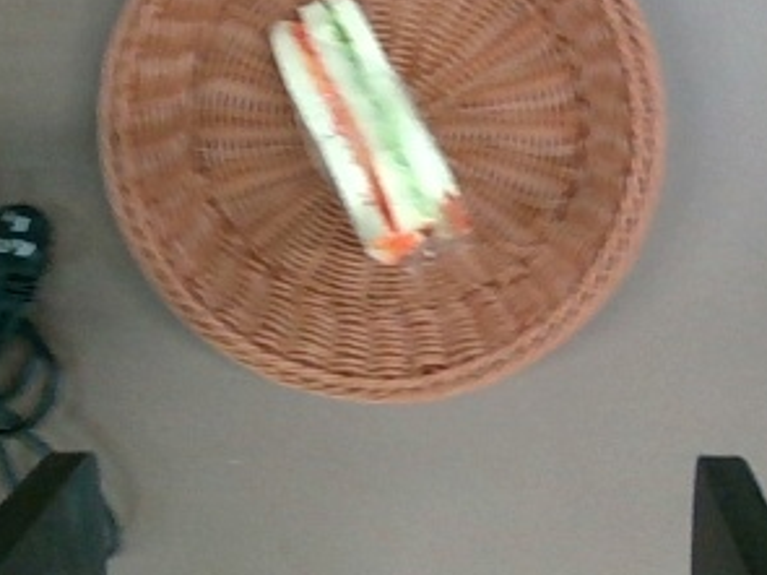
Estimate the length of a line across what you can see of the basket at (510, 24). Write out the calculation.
Physical size ≈ 29.5 cm
Edge pixels: (102, 124), (661, 124)
Apparent size = 661 - 102 = 559 px
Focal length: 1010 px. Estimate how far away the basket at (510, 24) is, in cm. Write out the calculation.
Distance = focal length × physical size / apparent size = 1010 × 29.5 / 559 = 53.3 cm
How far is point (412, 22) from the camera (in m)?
0.566
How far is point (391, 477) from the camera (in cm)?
62.5
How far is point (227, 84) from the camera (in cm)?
56.8
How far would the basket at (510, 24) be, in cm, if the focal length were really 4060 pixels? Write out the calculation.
Distance = focal length × physical size / apparent size = 4060 × 29.5 / 559 = 214.3 cm
